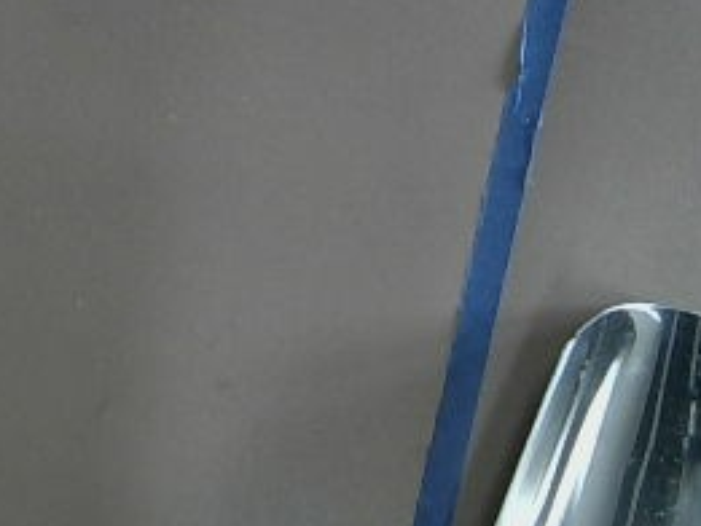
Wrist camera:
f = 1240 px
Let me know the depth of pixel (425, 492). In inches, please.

13.3 in.

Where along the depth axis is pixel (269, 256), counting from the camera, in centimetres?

32.9 cm.

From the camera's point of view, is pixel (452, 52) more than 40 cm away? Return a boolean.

False

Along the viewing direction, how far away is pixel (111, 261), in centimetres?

32.6 cm.

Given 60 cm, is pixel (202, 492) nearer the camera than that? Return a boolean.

True

